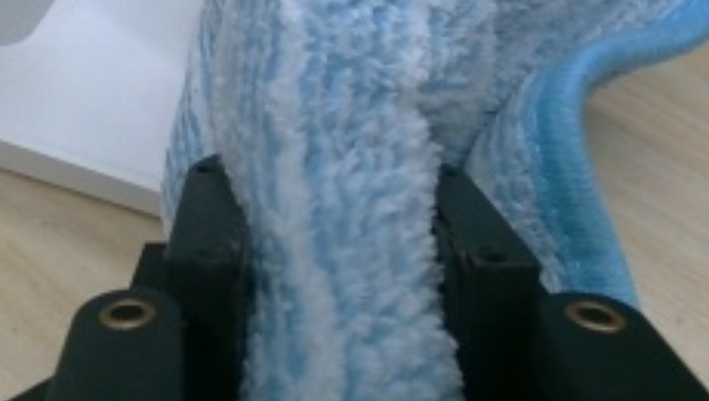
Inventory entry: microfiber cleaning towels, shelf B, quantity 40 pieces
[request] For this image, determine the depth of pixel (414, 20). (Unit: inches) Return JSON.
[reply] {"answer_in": 3.2}
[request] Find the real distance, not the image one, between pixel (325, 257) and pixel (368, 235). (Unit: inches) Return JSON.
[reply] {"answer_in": 0.2}
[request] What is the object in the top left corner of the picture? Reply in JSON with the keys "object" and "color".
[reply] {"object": "smooth, flat item with a straight edge, not clearly identifiable", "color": "white"}
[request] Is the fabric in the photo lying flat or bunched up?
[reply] It is bunched up.
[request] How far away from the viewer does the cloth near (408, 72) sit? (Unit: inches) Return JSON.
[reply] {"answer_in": 3.2}
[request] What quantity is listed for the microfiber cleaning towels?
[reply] 40 pieces
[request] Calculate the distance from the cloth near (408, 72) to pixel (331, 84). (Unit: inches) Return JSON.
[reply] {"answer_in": 0.4}
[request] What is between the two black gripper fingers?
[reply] A fluffy blue and white striped cloth is between them.
